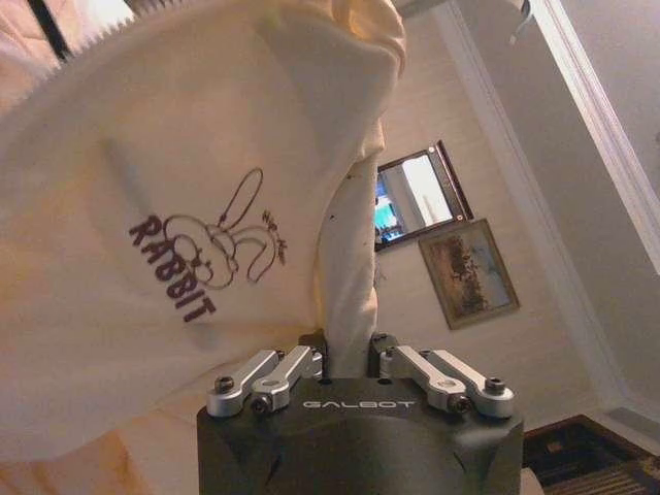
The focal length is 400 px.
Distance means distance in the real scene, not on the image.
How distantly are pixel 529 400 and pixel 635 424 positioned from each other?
2.330 ft

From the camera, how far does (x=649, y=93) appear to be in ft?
7.116

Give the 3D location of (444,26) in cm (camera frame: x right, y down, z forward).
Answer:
(112.9, -210.2, 375.6)

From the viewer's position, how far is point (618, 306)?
2961 millimetres

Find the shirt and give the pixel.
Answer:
(349, 278)

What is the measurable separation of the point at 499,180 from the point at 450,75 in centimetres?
108.3

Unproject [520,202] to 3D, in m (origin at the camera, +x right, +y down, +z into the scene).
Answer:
(1.714, -0.417, 3.520)

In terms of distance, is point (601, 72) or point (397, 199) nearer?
point (601, 72)

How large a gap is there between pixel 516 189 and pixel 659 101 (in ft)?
4.695

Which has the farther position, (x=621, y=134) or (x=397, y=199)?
(x=397, y=199)

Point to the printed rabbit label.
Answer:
[201, 263]

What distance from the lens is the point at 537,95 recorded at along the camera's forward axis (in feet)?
9.811

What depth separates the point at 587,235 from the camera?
302.1 cm

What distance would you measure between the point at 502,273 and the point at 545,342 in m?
0.669

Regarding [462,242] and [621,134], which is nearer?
[621,134]

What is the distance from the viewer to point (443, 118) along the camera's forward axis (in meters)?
3.675

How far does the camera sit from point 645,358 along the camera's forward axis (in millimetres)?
2860

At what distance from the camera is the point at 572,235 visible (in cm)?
321.2

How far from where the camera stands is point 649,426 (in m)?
2.767
